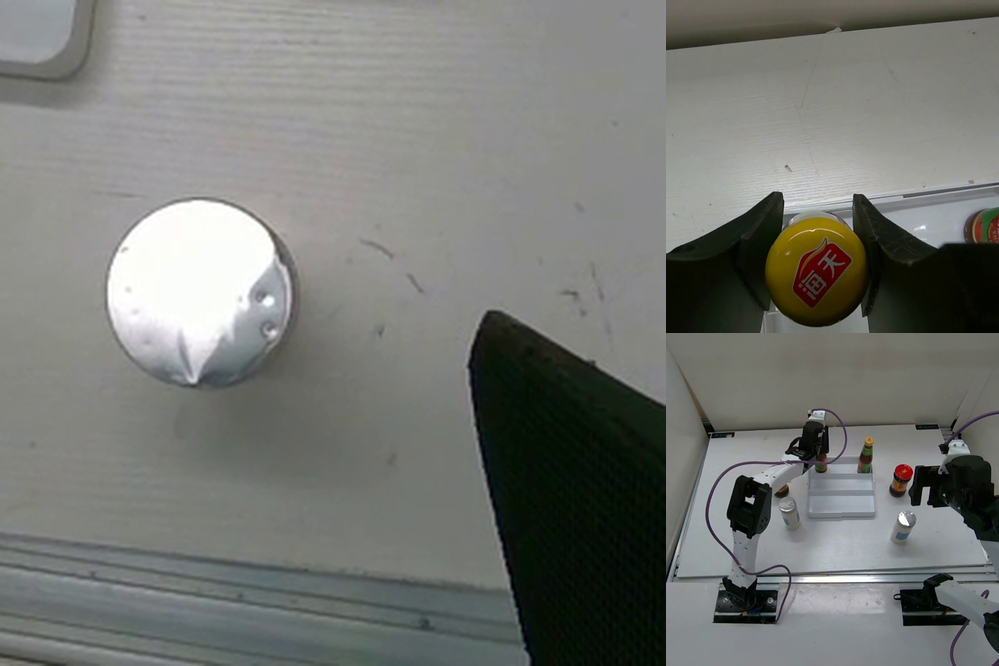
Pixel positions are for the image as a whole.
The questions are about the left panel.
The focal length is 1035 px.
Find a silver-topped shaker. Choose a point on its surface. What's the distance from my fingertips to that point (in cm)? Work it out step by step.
Where the fingertips would meet: pixel (159, 328), depth ≈ 14.9 cm
Silver-topped shaker: pixel (198, 293), depth ≈ 30.7 cm
Ahead = object depth − fingertip depth = 30.7 − 14.9 = 15.8 cm
Right of the fingertips ≈ 0.5 cm
Down from the fingertips ≈ 0.7 cm
Total distance = √(ahead² + right² + down²) = √(15.8² + 0.5² + 0.7²) = 15.8 cm
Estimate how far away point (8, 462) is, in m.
0.463
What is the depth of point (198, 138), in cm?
46.5
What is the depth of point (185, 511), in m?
0.455
